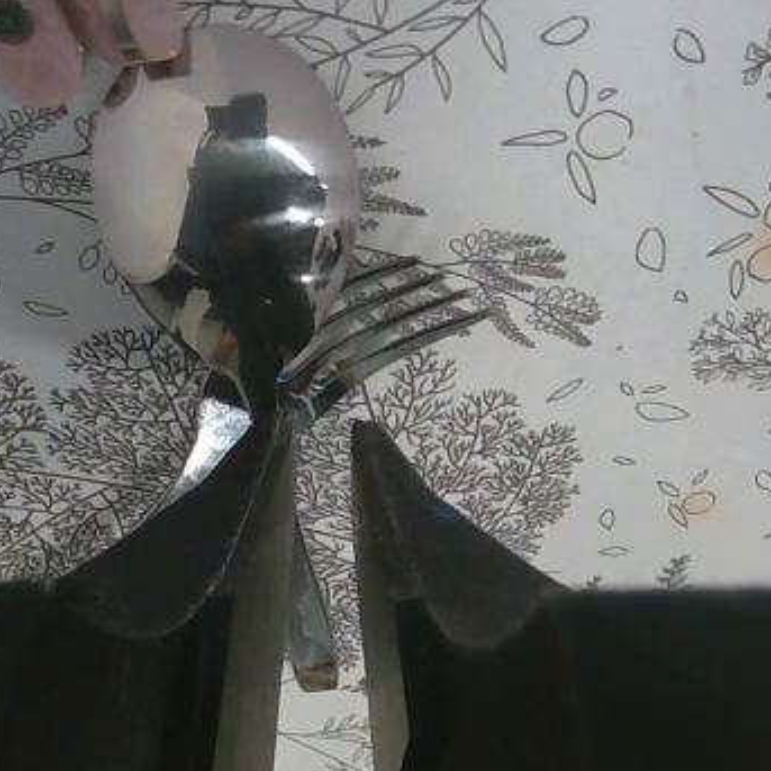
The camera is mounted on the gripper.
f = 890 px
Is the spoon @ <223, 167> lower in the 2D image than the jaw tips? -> No.
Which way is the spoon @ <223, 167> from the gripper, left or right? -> My answer: left.
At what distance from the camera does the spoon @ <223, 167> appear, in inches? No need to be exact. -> The depth is 5 in.
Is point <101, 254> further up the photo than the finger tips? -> Yes.
